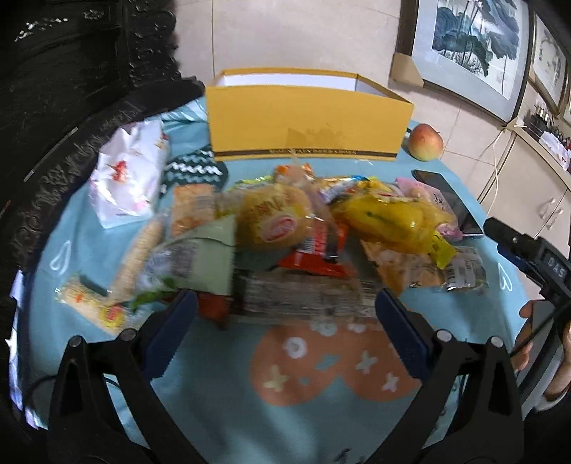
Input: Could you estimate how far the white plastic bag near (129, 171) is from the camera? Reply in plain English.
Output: About 8.8 inches.
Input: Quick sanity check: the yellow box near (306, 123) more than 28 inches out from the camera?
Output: no
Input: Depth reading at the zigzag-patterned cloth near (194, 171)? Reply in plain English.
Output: Around 12.2 inches.
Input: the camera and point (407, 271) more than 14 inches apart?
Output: no
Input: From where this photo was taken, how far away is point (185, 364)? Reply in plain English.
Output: 5.4 inches from the camera.
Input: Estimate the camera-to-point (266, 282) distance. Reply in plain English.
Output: Point (266, 282) sits about 6.5 inches away.
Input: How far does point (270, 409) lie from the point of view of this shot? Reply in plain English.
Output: I'd say 4.7 inches.
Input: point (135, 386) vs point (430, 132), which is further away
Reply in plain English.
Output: Point (430, 132), by depth.
